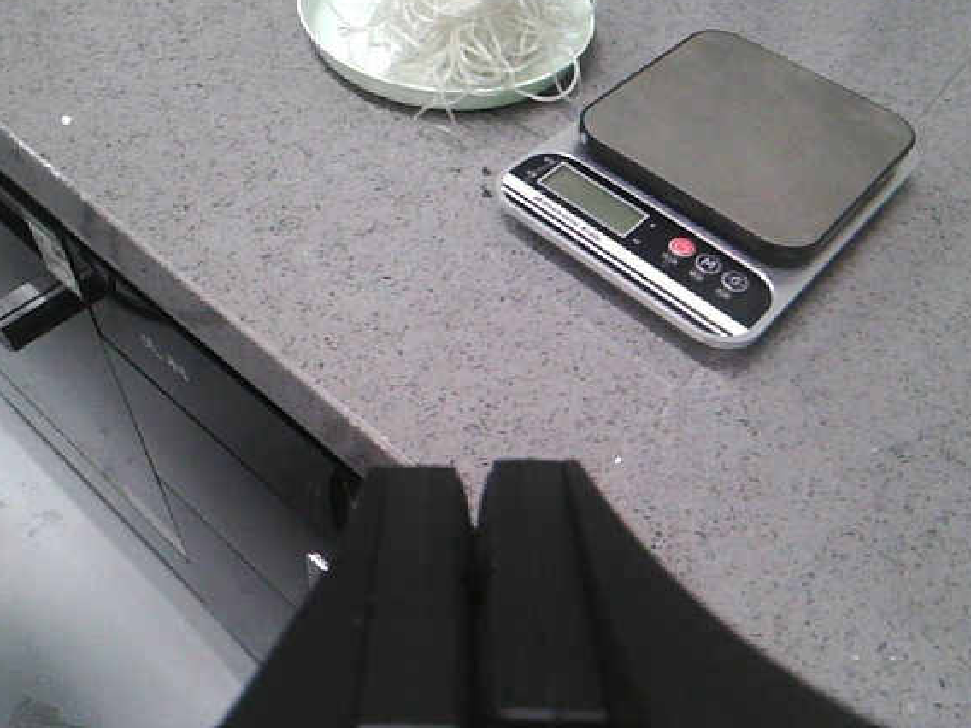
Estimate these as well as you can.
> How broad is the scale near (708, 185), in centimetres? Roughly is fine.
14 cm
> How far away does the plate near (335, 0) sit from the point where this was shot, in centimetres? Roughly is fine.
54 cm
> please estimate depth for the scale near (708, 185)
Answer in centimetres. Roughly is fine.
41 cm
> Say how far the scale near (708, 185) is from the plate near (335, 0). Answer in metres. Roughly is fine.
0.27 m
